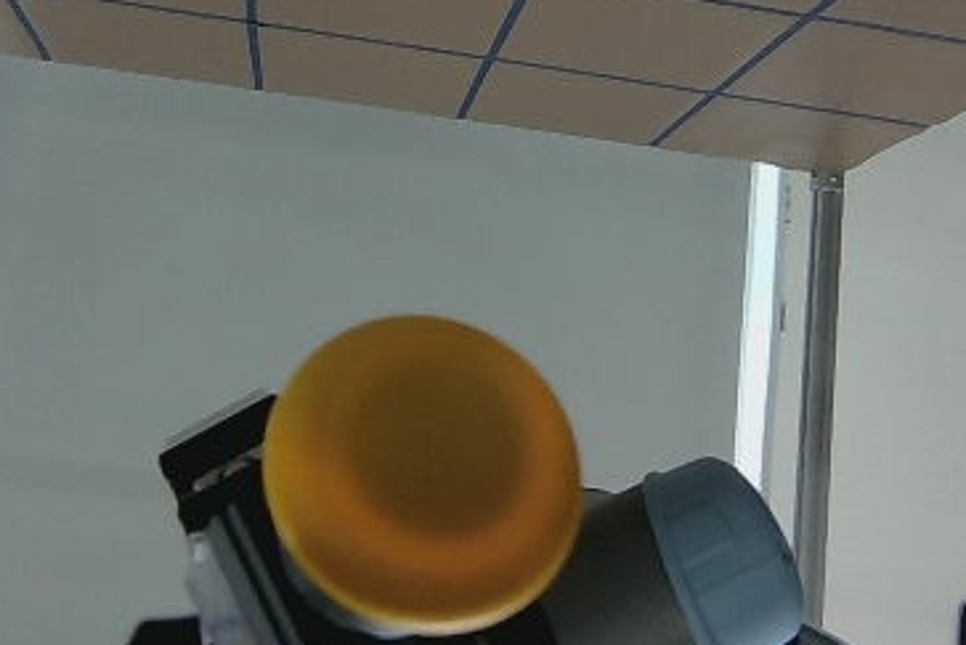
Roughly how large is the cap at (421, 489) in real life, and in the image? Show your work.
Physical size ≈ 3.6 cm
Opposite edges: (421, 317), (421, 633)
Size in pixels = 633 - 317 = 316 px
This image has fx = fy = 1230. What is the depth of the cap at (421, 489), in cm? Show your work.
Depth = focal length × physical size / size in pixels = 1230 × 3.6 / 316 = 14.0 cm
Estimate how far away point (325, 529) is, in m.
0.141
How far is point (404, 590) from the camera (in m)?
0.140
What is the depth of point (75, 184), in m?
2.518
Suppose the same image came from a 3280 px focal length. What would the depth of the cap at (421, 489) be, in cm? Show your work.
Depth = focal length × physical size / size in pixels = 3280 × 3.6 / 316 = 37.4 cm
